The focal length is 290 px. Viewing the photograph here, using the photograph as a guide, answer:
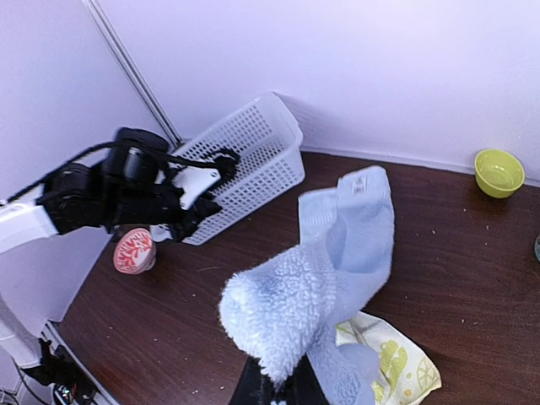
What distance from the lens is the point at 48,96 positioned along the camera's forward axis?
53.4 centimetres

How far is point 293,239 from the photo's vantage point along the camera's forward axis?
21.83 inches

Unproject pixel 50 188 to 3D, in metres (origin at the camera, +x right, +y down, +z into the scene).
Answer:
(-0.269, -0.015, 0.270)

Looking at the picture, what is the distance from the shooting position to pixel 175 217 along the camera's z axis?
1.304 feet

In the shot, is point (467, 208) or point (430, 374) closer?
point (430, 374)

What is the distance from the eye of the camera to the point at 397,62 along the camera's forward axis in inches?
17.35

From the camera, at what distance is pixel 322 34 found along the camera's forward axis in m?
0.462

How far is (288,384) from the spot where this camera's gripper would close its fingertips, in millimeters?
25

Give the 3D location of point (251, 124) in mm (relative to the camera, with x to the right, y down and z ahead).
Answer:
(-55, -179, 656)

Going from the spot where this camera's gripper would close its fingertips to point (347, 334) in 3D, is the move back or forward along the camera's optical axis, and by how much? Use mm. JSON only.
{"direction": "forward", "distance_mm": 316}

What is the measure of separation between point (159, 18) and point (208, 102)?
10.70 inches

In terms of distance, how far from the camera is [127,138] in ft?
0.980

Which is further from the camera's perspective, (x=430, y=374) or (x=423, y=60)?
(x=423, y=60)

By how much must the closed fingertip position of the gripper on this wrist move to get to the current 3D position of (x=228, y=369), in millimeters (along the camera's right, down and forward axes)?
(-80, 232, 334)

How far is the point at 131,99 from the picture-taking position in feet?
2.532

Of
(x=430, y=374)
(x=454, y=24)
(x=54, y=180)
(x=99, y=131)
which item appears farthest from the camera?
(x=99, y=131)

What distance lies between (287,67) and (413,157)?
1.117 feet

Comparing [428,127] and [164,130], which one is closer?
[428,127]

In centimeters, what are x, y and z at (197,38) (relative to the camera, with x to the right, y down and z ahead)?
(-17.8, -37.8, 57.7)

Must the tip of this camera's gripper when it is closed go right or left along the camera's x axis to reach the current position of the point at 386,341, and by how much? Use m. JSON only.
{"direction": "right", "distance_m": 0.172}

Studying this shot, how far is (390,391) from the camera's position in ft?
1.089

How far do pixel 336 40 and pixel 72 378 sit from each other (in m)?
0.905

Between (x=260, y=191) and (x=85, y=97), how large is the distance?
56.7cm

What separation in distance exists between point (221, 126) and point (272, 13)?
0.918 ft

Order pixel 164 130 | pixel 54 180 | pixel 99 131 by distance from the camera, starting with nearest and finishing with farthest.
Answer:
pixel 54 180 → pixel 99 131 → pixel 164 130

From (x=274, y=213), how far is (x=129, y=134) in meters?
0.364

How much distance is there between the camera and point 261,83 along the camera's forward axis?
618mm
